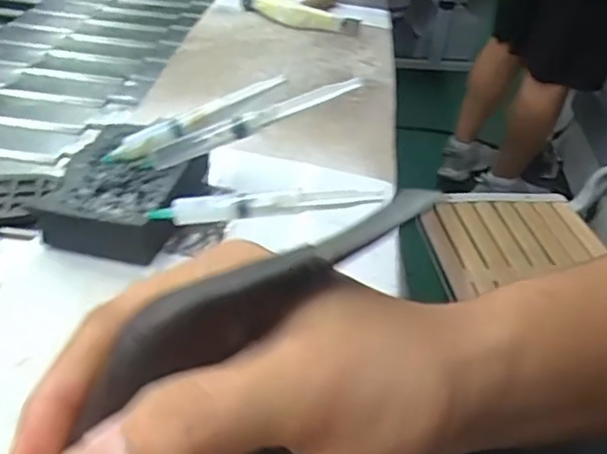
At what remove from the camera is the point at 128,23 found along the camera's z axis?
0.91 metres

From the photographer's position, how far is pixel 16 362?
32.6 centimetres

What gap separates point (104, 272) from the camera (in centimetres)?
38.6

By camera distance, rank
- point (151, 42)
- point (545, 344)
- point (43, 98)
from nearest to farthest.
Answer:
point (545, 344)
point (43, 98)
point (151, 42)

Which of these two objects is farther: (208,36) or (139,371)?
(208,36)

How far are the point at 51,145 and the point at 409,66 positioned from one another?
2204 mm

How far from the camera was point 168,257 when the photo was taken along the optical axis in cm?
40.4

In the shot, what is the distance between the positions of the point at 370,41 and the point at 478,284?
1.202 ft

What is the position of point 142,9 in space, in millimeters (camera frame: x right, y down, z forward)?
(-266, -359, 981)

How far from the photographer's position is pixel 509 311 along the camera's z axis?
204mm

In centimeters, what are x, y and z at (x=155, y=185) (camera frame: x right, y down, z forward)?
(-10.3, -2.9, 41.3)

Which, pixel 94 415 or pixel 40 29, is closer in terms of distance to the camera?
pixel 94 415

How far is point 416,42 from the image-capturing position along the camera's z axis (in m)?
2.61

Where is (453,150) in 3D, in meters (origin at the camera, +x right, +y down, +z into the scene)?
(0.472, -0.241, 1.876)

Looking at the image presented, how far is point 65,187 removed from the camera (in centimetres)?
40.2

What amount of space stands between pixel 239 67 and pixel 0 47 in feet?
1.21

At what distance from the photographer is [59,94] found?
714mm

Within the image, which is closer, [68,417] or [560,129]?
[68,417]

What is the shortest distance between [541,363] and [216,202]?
23.1cm

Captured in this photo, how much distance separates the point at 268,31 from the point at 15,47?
0.35 m

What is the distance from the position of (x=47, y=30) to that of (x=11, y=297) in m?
0.62

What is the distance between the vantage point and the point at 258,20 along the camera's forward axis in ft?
2.61

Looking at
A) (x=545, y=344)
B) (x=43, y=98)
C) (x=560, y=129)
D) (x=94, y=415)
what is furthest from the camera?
(x=560, y=129)
